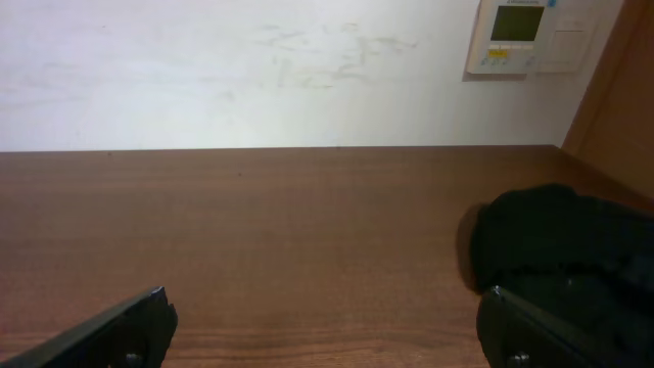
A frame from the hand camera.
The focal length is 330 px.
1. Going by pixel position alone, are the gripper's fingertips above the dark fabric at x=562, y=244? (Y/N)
N.
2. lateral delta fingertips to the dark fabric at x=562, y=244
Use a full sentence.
Lining my fingers up with the dark fabric at x=562, y=244 takes a sideways move of 23 centimetres to the right.
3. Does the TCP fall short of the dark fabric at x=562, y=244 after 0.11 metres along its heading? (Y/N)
Y
